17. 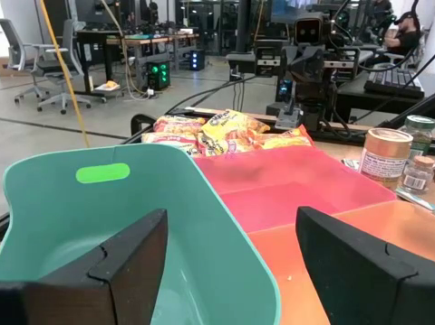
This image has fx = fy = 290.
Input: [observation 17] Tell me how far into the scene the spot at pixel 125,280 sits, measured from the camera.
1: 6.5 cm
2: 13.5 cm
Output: 1
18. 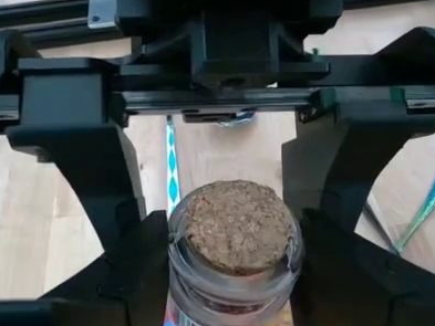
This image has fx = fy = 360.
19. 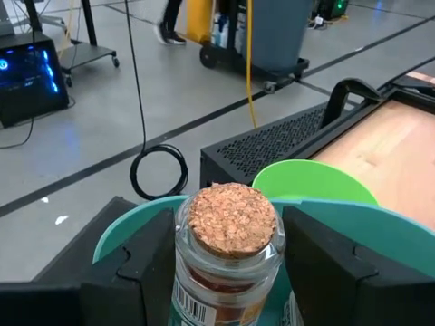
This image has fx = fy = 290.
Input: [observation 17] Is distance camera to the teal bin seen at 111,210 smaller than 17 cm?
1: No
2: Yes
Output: 1
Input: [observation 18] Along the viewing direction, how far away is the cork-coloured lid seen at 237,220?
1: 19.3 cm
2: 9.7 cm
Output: 2
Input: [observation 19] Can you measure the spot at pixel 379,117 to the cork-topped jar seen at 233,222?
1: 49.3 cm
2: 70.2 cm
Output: 1
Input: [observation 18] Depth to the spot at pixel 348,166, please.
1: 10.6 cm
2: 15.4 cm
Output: 1
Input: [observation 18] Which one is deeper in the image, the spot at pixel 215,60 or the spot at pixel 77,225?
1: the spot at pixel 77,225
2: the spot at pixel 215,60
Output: 1
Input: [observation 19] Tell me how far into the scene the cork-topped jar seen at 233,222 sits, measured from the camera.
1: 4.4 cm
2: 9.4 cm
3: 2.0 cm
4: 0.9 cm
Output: 2
